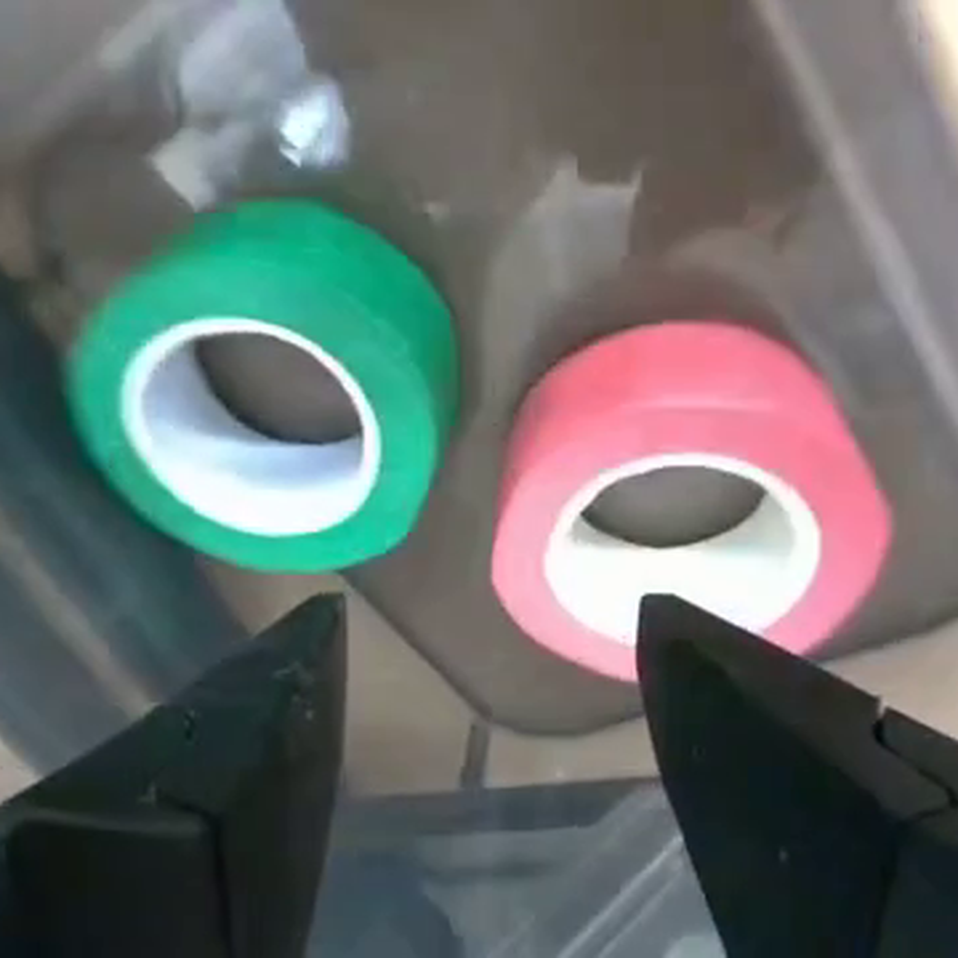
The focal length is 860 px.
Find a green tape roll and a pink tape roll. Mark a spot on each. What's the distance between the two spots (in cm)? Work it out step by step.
Green tape roll: pixel (275, 270), depth ≈ 12.8 cm
Pink tape roll: pixel (687, 395), depth ≈ 13.0 cm
Offset across the image ≈ 6.5 cm
Depth offset = 13.0 − 12.8 = 0.2 cm
Total distance = √(offset across the image² + depth offset²) = √(6.5² + 0.2²) = 6.5 cm
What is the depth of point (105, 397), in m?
0.144
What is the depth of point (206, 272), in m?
0.129
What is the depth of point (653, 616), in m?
0.096
